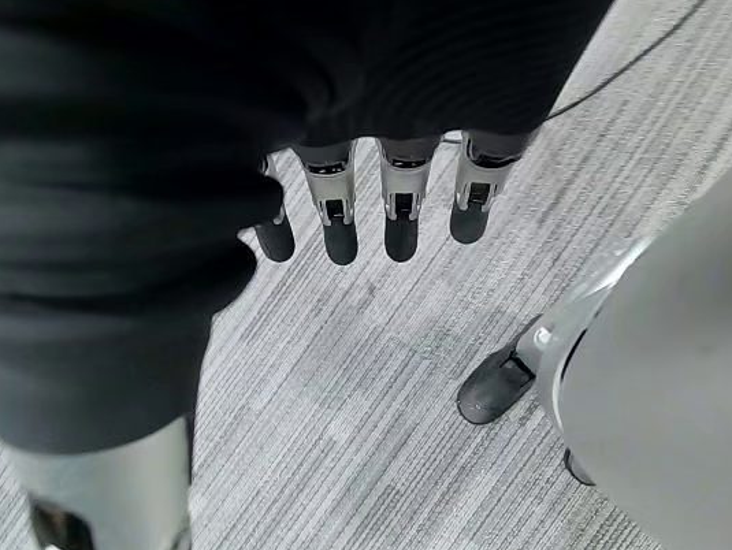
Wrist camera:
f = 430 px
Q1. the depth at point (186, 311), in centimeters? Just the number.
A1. 5.6

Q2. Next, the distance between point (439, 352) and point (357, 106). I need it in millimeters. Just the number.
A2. 501

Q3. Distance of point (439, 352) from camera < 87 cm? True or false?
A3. True

